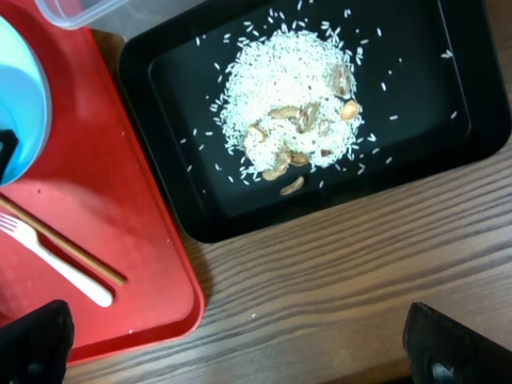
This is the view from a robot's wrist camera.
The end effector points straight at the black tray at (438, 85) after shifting 16 centimetres right and 3 centimetres up.
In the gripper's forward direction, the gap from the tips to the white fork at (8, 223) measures 26 centimetres.
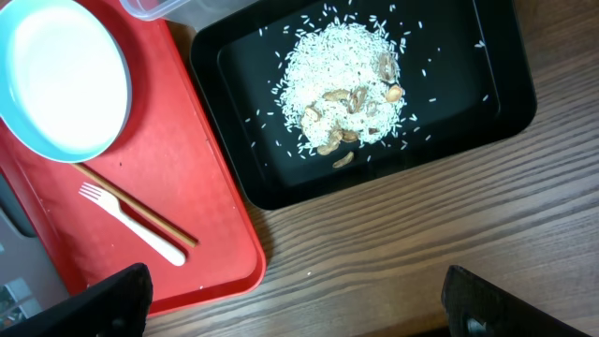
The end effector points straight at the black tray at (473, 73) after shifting 16 centimetres right and 3 centimetres up.
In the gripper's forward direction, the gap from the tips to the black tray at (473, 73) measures 22 centimetres.
